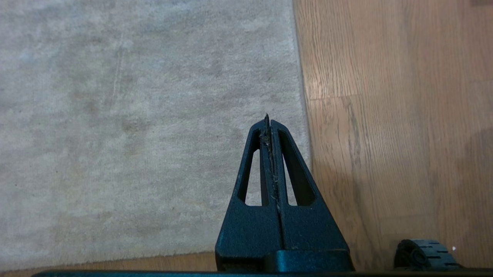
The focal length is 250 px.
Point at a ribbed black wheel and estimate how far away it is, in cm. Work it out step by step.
Location: (421, 255)
Edges: (395, 255), (451, 255)
Size in pixels = 451 - 395 = 56 px
True size ≈ 11.8 cm
Depth = focal length * true size / size in pixels = 250 * 11.8 / 56 = 52.7 cm
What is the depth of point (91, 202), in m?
0.633
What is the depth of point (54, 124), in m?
0.648
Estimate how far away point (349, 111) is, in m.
0.612
